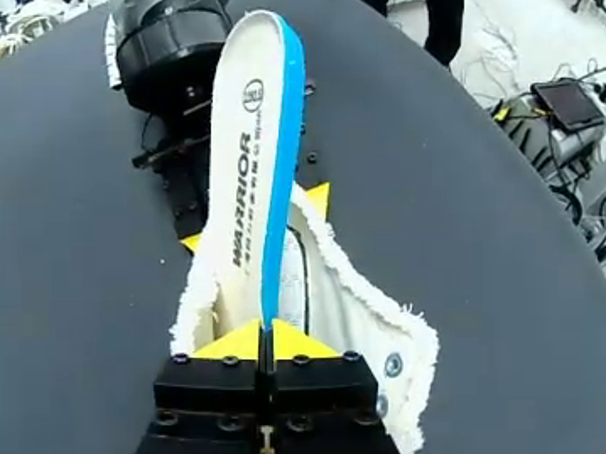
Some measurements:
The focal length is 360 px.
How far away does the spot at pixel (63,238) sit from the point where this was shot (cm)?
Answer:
25.2 cm from the camera.
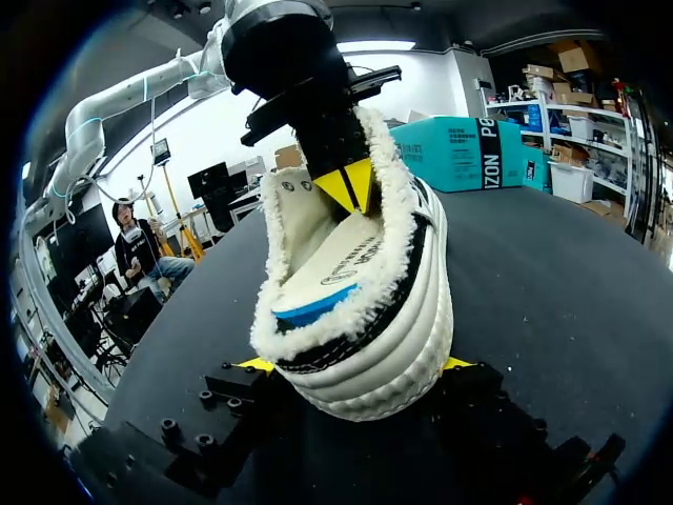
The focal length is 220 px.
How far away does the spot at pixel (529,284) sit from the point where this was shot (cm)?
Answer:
12.9 cm from the camera.
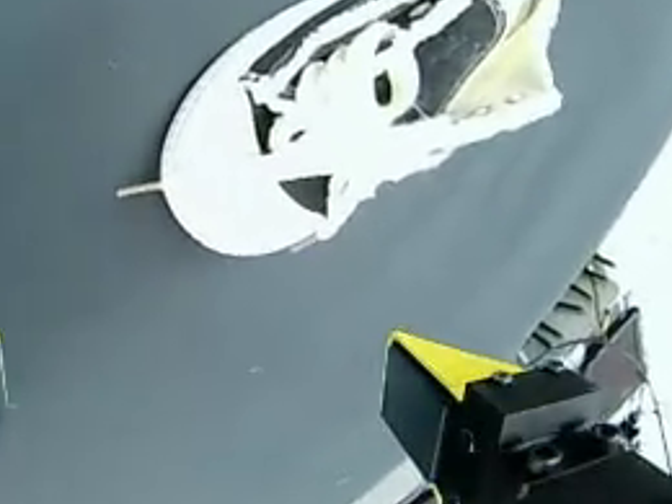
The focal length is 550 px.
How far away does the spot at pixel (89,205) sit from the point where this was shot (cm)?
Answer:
26.2 cm from the camera.
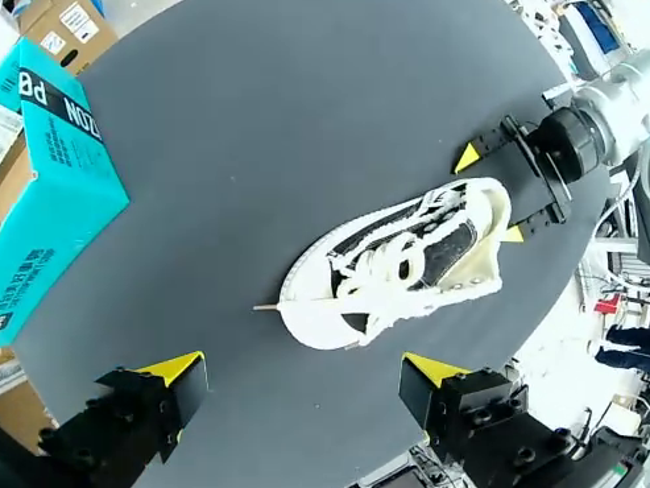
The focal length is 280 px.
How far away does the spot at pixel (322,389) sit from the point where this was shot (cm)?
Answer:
27.0 cm from the camera.
